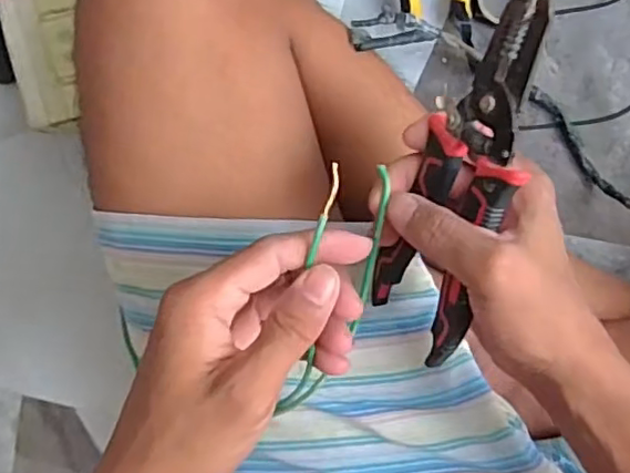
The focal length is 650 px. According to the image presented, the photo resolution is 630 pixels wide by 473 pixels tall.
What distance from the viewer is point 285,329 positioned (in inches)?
11.15

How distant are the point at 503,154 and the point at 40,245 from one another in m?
0.401

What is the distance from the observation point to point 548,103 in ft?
1.483

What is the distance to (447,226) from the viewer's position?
27.7cm

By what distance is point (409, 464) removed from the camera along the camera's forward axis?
14.63 inches

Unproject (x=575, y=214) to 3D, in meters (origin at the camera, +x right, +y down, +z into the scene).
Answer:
(0.200, -0.016, 0.475)

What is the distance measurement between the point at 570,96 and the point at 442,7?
4.67 inches

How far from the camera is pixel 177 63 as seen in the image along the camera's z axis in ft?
1.125

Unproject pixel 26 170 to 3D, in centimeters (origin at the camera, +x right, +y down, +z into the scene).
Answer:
(-21.0, -5.4, 54.4)

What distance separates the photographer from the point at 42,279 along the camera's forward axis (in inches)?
21.87

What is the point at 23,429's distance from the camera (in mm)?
562

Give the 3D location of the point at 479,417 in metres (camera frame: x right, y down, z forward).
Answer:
(0.097, 0.102, 0.379)

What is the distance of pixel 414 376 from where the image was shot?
38.8 centimetres

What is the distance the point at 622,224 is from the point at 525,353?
0.248m

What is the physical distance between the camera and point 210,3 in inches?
13.57
